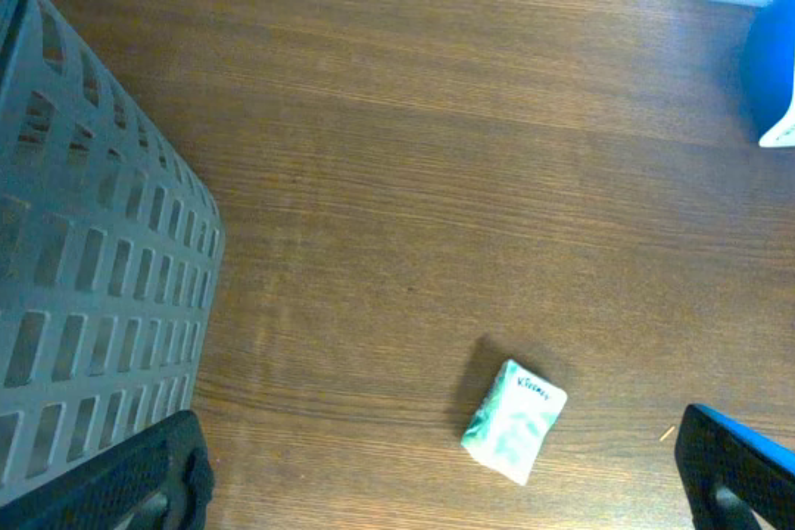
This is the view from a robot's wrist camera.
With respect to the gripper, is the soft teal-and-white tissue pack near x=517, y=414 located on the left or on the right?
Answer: Right
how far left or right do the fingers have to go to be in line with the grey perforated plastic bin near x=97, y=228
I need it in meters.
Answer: 0.156 m to the left
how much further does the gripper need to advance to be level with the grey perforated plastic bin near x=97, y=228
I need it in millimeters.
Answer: Approx. 128 mm
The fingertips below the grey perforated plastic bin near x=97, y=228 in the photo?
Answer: Yes
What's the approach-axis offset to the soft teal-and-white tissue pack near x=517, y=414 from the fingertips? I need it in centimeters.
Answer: Approx. 20.1 cm
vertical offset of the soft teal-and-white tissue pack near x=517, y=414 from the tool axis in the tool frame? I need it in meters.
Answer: 0.183 m down
